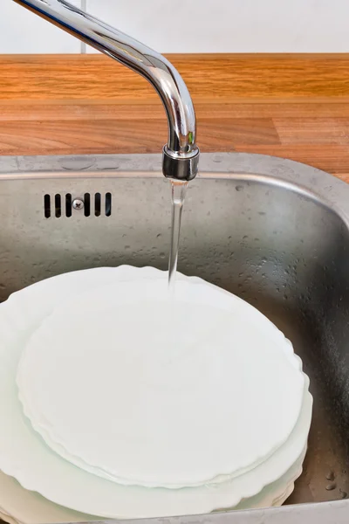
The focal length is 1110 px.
The sink overflow slot at (77, 205) to the white plate at (161, 383), how far?
A. 0.338 meters
B. 0.219 meters
B. 0.219 meters
Would you mind estimating how wide the white plate at (161, 383) is?
A. 0.234 meters
B. 0.107 meters
A. 0.234 meters
How long is the sink overflow slot?
A. 0.027 meters
B. 0.064 meters
C. 0.041 meters
B. 0.064 meters
How long is the running water stream, as best you can tell?
A. 0.087 meters
B. 0.042 meters
A. 0.087 meters
Depth of the white plate at (161, 383) from the viewer?
A. 0.918 meters
B. 0.426 meters
C. 1.978 meters
D. 4.260 meters
A. 0.918 meters
